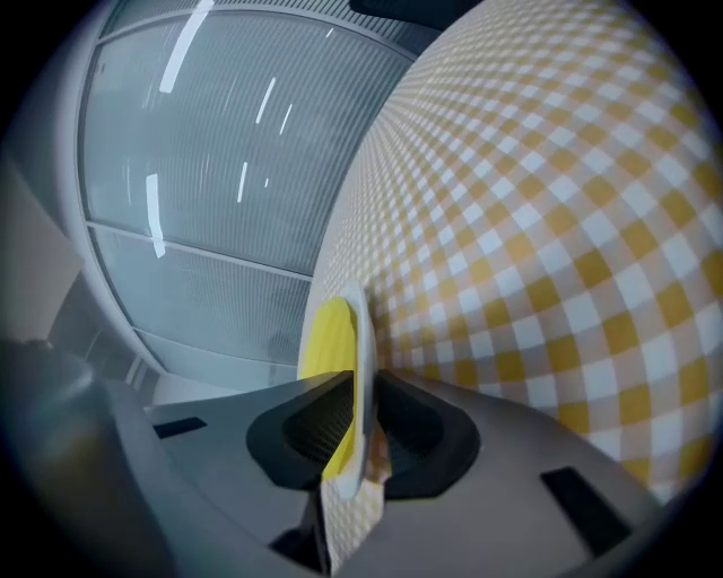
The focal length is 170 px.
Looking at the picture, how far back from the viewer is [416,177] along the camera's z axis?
0.423 feet

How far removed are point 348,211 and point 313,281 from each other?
0.31 m

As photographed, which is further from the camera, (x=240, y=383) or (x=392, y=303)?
(x=240, y=383)

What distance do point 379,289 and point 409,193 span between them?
89 mm

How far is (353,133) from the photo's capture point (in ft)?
1.60

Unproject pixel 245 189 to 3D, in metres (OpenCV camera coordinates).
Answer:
(-0.458, -0.388, 0.536)

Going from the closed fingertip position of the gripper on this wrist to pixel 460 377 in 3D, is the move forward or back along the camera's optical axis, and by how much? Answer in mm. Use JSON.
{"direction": "back", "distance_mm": 35}

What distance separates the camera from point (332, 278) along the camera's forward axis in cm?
31.7

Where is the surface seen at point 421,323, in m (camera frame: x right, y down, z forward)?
(0.034, 0.020, 0.095)

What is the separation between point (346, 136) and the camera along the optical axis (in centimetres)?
49.1

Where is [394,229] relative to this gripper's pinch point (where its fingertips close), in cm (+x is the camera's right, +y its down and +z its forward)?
(3.6, -10.5, 4.0)

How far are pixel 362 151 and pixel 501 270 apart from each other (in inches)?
18.94

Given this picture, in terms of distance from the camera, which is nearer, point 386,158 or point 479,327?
point 479,327

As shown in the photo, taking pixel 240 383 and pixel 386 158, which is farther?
pixel 240 383

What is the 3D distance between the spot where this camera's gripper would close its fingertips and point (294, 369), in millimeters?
1758

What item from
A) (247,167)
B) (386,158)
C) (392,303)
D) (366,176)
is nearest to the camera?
(392,303)

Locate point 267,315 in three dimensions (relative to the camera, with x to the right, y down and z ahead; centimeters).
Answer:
(-60.4, 17.4, 99.1)

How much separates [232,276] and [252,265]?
0.483 ft

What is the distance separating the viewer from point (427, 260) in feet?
0.33

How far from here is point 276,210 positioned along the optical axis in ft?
2.04

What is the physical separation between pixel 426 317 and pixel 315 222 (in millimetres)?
706

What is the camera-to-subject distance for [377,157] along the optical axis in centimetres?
24.2

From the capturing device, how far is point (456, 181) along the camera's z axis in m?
0.09

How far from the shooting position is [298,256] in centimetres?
77.7

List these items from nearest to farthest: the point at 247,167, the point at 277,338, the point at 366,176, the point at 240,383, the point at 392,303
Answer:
the point at 392,303, the point at 366,176, the point at 247,167, the point at 277,338, the point at 240,383

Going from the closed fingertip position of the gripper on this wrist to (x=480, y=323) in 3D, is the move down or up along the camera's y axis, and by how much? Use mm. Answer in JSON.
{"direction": "up", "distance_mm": 38}

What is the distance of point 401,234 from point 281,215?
67.5 cm
